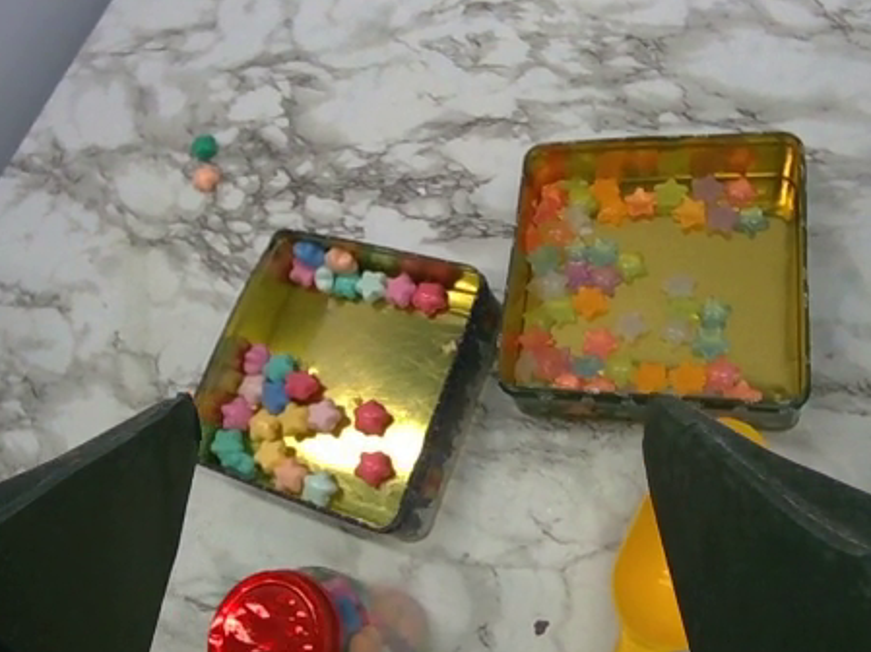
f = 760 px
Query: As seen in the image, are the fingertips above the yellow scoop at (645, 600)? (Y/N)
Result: Y.
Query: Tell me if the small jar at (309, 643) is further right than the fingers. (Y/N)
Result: N
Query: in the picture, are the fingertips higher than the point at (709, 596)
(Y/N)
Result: Y.
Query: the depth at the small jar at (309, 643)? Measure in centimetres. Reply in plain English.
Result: 33.9 cm or so.
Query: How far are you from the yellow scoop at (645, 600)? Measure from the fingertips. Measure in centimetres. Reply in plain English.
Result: 28.3 cm away.
